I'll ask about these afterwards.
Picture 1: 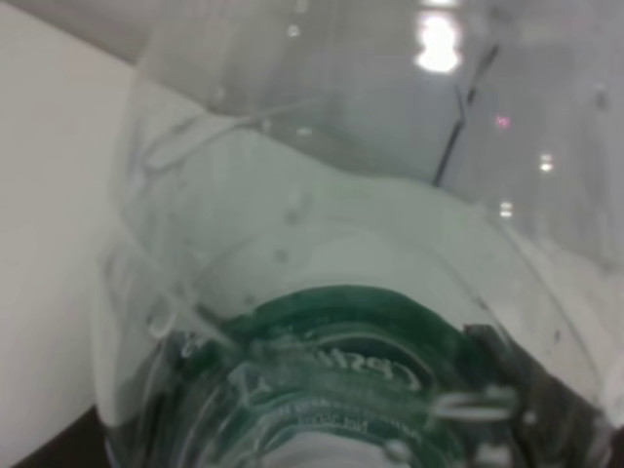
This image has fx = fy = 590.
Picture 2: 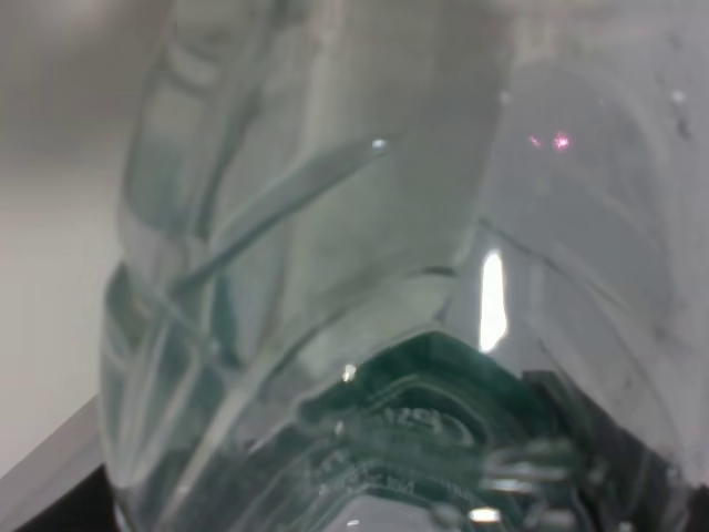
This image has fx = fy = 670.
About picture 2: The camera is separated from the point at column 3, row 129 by 6.7in.
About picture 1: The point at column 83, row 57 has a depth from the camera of 14.9in.
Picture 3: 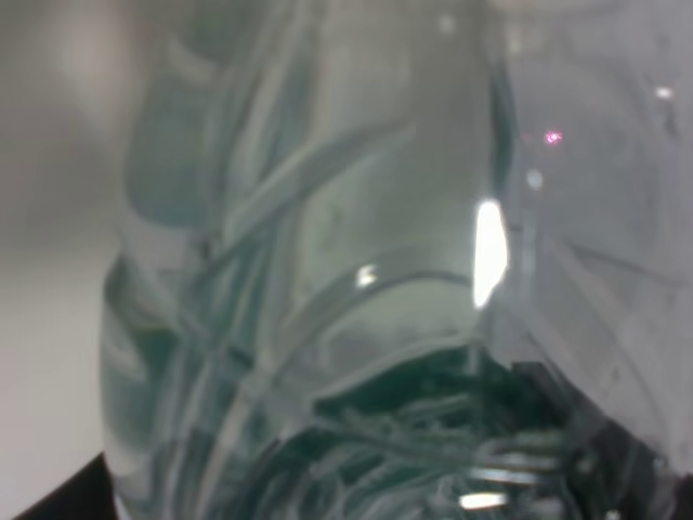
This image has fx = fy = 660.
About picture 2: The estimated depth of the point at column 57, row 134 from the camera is 7.4in.
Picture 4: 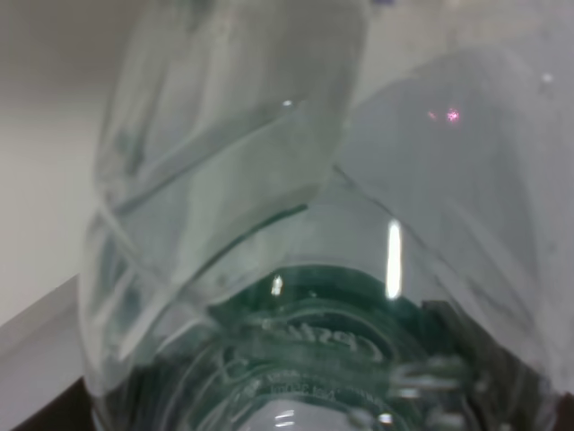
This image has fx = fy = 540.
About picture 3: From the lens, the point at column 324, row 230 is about 9.9in away.
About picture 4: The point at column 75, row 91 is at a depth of 7.9in.
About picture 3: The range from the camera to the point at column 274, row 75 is 9.8in.
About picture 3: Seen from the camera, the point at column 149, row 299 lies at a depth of 8.2in.
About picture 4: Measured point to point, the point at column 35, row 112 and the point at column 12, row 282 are 3.0in apart.
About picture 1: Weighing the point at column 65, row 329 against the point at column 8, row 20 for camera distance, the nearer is the point at column 65, row 329.
